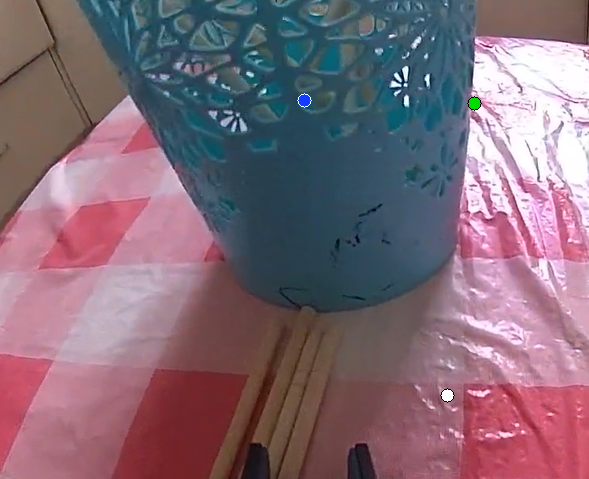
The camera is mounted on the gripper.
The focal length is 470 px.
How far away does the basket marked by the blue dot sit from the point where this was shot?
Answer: 4.3 in
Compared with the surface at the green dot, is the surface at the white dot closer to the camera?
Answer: yep
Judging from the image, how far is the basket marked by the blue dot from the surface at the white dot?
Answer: 3.7 in
